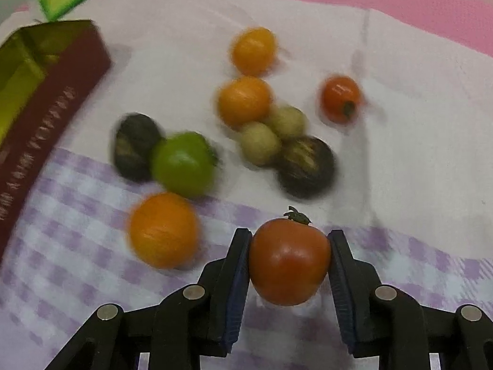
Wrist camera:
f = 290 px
Which way, right or left, would the small red tomato near (340,94) travel in the picture if someone kicked it straight at the green tomato near (185,160)? -> Left
Tap the small red tomato near (340,94) on its right side, camera view. Does the small red tomato near (340,94) end up farther or closer, relative to the green tomato near (185,160)? -> Closer
If y grows downward from the top of the photo, does the small red tomato near (340,94) have a smaller y than the green tomato near (185,160)? -> Yes
